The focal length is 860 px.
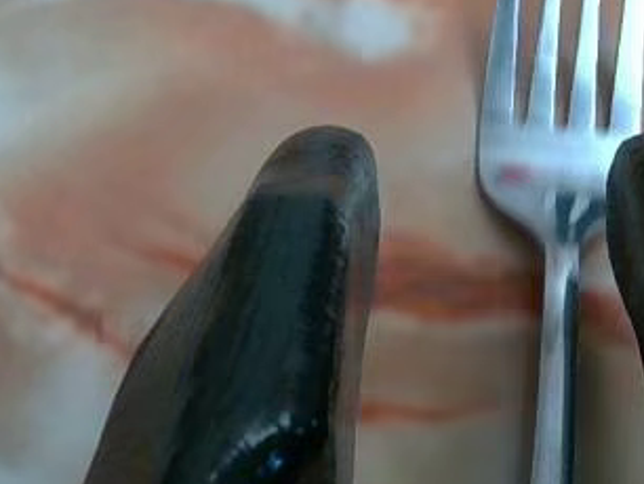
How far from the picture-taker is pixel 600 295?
0.117 metres

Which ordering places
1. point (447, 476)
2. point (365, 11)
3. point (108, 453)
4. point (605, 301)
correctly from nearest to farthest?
1. point (108, 453)
2. point (447, 476)
3. point (605, 301)
4. point (365, 11)

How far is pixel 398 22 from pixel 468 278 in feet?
0.161

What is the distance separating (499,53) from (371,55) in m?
0.020

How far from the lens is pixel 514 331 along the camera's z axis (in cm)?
10.2

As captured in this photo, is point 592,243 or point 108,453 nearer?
point 108,453

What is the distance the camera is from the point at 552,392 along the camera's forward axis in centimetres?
10.6

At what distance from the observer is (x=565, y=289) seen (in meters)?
0.115

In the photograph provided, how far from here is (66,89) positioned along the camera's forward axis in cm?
13.5

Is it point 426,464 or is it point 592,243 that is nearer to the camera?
point 426,464

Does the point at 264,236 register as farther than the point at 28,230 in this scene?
No

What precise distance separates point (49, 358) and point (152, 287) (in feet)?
0.052

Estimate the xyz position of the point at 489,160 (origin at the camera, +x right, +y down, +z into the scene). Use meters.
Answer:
(0.026, -0.013, 0.130)

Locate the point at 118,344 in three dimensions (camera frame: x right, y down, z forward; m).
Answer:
(-0.026, 0.013, 0.113)

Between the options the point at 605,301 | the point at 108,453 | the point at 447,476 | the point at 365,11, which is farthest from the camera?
the point at 365,11

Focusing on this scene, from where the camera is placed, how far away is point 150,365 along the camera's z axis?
68 millimetres

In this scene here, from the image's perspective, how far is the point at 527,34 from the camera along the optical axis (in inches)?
5.13

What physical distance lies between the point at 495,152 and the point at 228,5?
0.051m

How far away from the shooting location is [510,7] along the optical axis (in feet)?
0.437

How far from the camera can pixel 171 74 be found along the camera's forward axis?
0.134 m

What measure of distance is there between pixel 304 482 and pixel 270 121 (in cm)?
7.7

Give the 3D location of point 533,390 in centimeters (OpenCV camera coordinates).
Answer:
(2.5, 1.7, 10.0)

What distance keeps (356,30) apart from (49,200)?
2.12 inches
